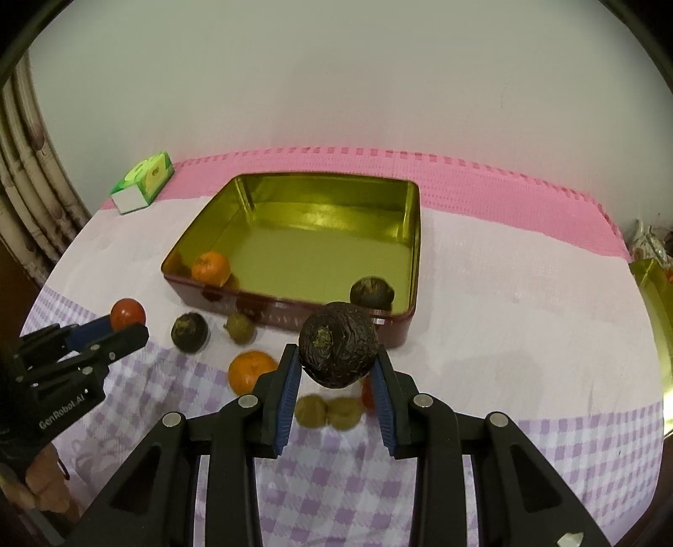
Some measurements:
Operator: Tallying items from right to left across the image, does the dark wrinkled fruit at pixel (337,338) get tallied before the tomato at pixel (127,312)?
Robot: yes
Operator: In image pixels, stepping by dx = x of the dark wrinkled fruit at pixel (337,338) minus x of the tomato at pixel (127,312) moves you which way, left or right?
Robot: right
